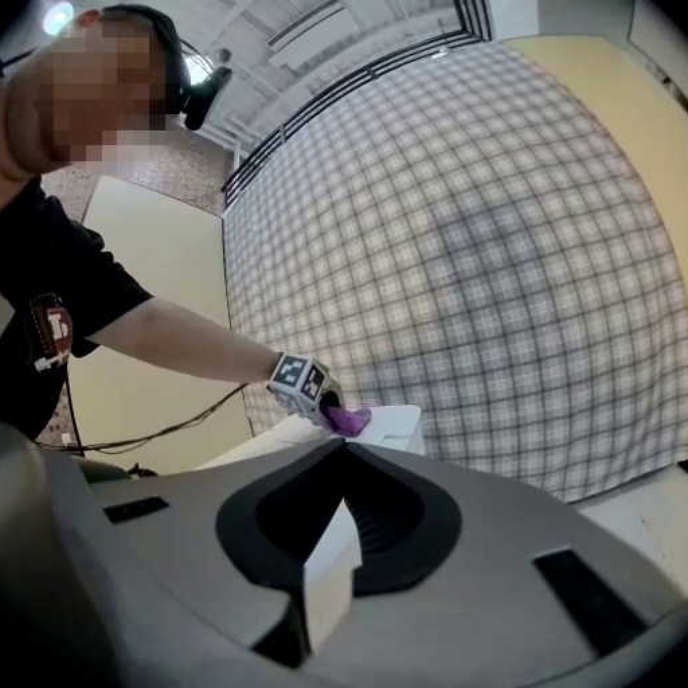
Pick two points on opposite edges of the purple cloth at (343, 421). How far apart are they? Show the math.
True size: about 8.0 cm
Edge pixels: (329, 421), (366, 423)
Apparent size = sqrt((366 - 329)^2 + (423 - 421)^2) = 37 px
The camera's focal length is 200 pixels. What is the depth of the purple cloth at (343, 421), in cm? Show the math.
Distance = focal length * true size / apparent size = 200 * 8.0 / 37 = 43.2 cm
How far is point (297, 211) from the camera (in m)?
0.765
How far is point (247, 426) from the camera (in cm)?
109.5
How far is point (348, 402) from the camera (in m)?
0.689
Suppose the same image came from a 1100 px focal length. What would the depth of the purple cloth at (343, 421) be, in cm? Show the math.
Distance = focal length * true size / apparent size = 1100 * 8.0 / 37 = 237.8 cm
